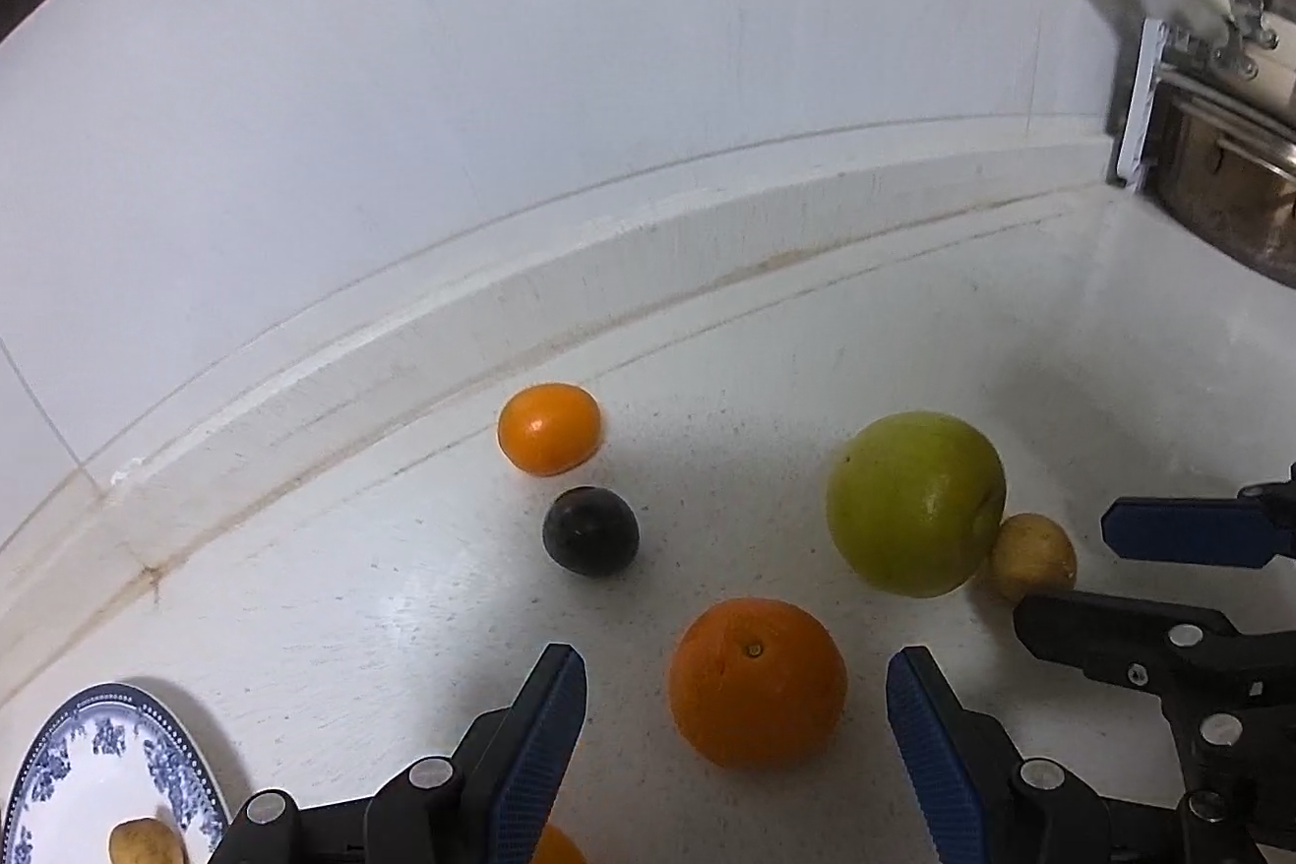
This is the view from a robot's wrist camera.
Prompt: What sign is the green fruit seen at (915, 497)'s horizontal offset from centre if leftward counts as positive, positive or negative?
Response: Negative

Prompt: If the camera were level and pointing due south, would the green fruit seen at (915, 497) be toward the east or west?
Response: West

